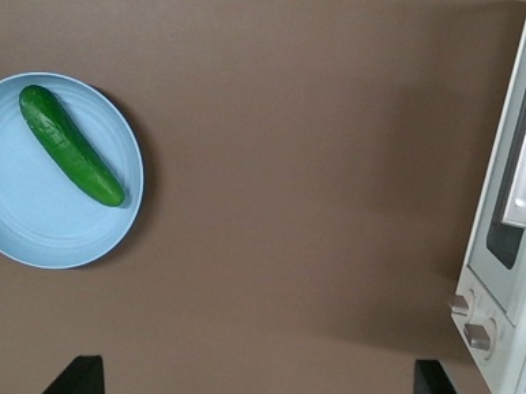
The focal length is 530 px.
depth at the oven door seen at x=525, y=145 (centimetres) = 40.5
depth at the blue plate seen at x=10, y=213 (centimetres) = 62.2
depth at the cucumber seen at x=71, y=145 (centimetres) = 57.3
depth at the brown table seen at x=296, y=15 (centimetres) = 58.1
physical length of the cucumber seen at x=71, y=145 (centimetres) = 16.3
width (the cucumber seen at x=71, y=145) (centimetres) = 4.2
